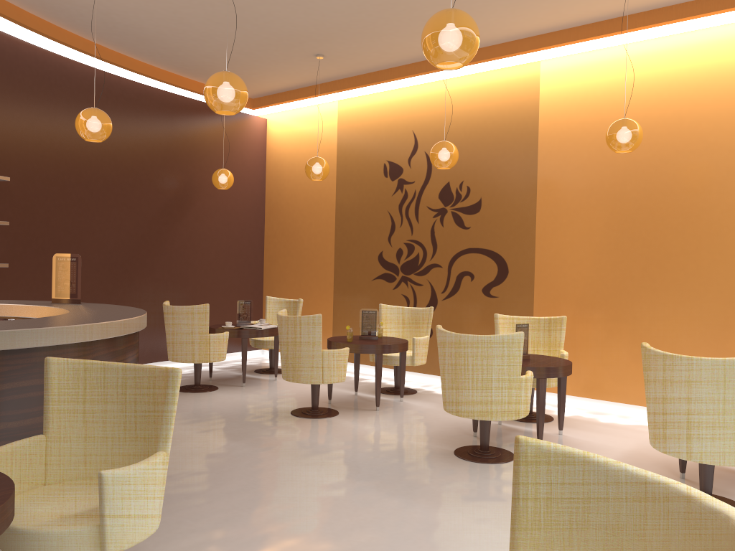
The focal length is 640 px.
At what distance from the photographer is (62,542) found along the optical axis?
92.6 inches

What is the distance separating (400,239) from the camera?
8.51 m

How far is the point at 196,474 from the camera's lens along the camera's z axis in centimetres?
440

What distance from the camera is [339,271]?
30.2 ft

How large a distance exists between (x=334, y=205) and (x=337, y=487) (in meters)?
5.61

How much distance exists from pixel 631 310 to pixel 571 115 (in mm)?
2224

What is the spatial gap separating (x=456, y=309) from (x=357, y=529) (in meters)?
4.67

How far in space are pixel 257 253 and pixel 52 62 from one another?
400 centimetres

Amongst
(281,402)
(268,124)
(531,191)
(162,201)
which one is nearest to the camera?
(281,402)

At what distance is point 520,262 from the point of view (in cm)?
742

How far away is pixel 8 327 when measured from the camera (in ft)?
10.9

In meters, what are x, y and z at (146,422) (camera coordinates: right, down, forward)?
(-1.00, 0.66, 2.88)

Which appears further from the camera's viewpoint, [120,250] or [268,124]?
[268,124]

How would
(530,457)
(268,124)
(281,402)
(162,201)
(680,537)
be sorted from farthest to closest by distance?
(268,124), (162,201), (281,402), (530,457), (680,537)

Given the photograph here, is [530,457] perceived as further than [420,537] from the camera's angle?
No

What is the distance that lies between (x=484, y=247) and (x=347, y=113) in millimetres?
2975

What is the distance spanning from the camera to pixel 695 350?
6.25 metres

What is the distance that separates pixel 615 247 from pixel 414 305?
2.67 meters

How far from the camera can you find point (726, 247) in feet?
20.0

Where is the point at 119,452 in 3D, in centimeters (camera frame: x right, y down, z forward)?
(-114, 81, 293)

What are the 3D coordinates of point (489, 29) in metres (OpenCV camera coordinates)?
(1.29, -2.59, 6.71)

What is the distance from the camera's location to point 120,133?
806 cm

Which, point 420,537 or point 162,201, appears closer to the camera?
point 420,537
